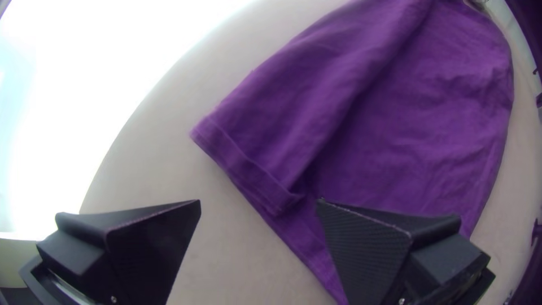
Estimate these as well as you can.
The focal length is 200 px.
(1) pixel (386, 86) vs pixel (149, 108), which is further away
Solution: pixel (149, 108)
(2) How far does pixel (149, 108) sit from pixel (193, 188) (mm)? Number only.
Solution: 123
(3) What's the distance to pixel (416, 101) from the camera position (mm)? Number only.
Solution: 139
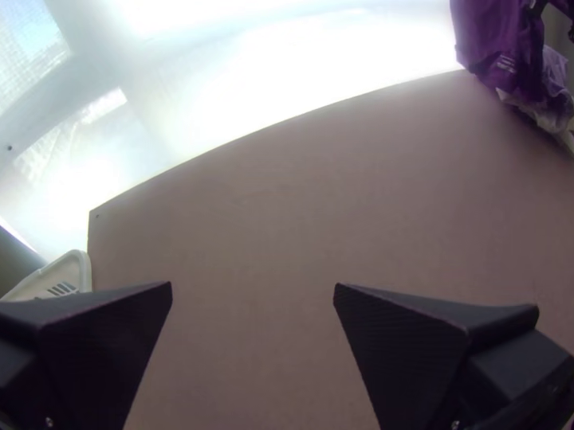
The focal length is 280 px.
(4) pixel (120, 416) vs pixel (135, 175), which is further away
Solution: pixel (135, 175)
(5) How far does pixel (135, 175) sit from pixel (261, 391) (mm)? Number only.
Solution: 566
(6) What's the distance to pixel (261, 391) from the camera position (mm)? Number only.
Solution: 252
